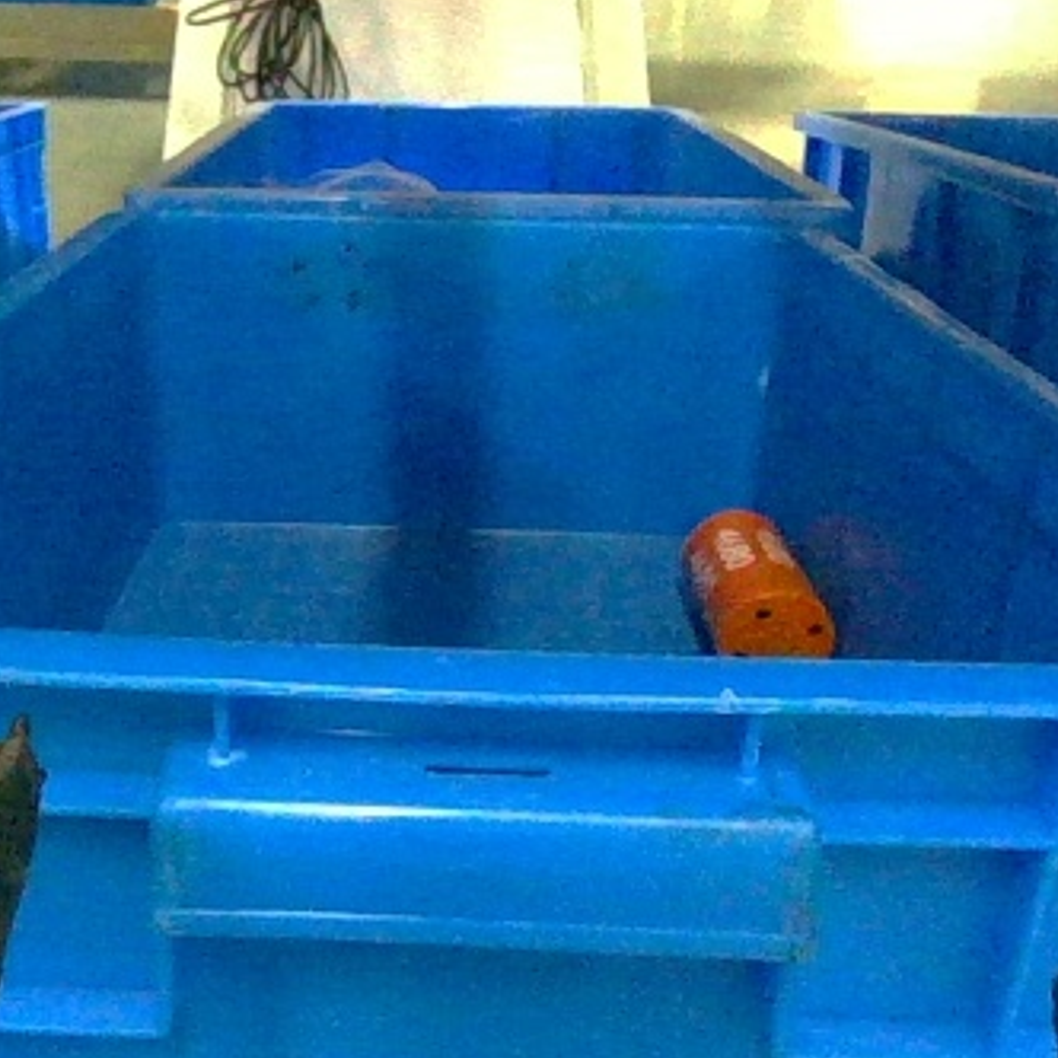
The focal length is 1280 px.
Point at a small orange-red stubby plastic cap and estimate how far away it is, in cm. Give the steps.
Location: (756, 587)
Endpoints: (707, 618), (801, 571)
Size in the image = √((801 − 707)² + (618 − 571)²) = 105 px
True size ≈ 4.2 cm
Distance from the camera = focal length × true size / size in the image = 1280 × 4.2 / 105 = 51.2 cm
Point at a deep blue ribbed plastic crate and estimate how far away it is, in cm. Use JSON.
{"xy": [473, 693], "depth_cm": 19.3}
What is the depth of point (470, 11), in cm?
121.7
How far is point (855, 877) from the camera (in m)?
0.22
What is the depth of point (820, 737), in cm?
20.6
